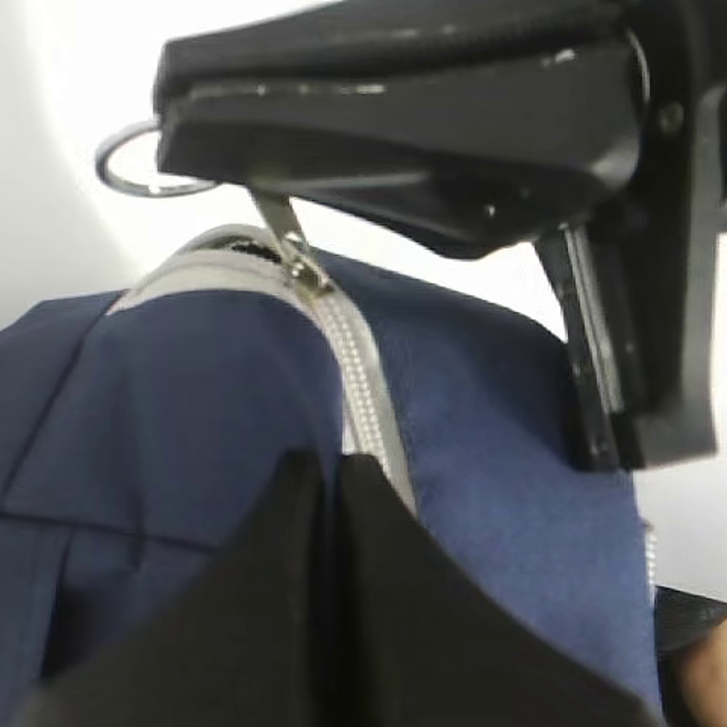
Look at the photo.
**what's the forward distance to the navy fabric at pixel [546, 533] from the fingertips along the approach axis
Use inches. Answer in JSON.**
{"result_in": 0.8}

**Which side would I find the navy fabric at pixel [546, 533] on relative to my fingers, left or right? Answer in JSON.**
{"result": "right"}

